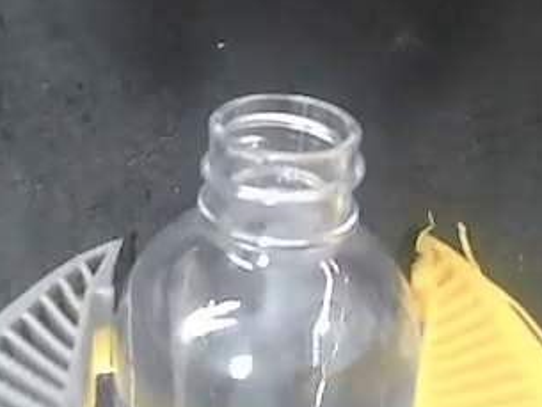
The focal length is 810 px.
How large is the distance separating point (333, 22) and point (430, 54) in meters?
0.020

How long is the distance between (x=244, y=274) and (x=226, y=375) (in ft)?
0.045

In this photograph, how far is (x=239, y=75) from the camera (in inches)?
5.75

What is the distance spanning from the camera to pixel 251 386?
0.109m

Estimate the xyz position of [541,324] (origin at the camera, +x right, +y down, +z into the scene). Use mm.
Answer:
(61, 27, 187)

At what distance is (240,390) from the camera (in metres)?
0.110

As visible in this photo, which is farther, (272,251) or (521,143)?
(521,143)

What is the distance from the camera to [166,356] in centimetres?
11.2

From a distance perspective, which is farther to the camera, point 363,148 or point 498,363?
point 363,148

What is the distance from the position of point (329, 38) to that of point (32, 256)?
2.81 inches

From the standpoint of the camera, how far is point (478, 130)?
16.0 cm

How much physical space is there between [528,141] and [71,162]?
9.0cm

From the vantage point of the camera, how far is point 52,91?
0.466 feet

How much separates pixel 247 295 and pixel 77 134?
0.054 metres

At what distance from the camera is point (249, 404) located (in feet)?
0.360

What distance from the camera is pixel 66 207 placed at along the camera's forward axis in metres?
0.154

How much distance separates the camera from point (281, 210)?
0.110m

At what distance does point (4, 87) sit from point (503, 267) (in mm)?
110

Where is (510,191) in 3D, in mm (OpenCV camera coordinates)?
(49, -3, 168)

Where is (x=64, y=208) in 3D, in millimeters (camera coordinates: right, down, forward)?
(-40, 1, 154)
